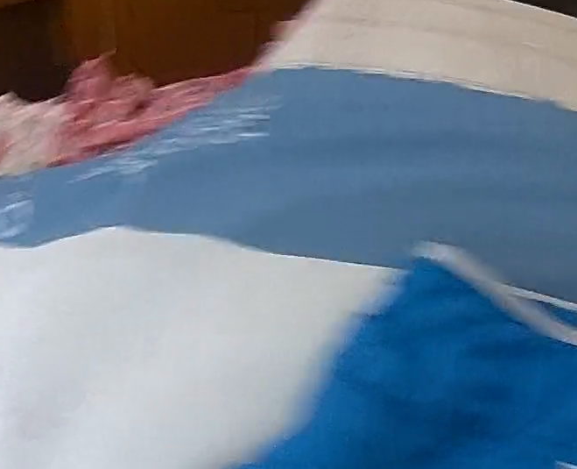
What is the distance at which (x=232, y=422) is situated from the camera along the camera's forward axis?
25.2 cm

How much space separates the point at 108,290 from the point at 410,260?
18.9cm

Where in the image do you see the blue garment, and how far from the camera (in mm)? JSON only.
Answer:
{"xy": [512, 447], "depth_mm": 202}

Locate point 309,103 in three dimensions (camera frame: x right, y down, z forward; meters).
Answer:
(0.015, -0.122, 0.490)

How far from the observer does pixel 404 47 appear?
62.1 cm

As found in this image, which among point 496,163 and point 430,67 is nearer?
point 496,163

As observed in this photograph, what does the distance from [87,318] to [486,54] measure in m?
0.553

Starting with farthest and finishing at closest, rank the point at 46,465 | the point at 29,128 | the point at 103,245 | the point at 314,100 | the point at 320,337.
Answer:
the point at 29,128
the point at 314,100
the point at 103,245
the point at 320,337
the point at 46,465

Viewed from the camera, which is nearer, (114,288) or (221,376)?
(221,376)

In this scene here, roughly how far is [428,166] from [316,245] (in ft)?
0.423

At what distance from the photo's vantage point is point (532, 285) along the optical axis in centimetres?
31.4

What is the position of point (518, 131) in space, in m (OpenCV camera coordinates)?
(0.207, -0.104, 0.467)

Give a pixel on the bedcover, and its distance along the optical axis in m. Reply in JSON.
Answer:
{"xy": [425, 166], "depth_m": 0.409}

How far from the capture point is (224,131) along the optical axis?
0.451 m

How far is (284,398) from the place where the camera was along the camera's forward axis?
0.855 ft

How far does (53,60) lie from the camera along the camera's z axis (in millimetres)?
2100

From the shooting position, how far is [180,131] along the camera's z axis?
0.465m

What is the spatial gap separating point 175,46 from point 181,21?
111mm

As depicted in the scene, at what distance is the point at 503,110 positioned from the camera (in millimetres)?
499
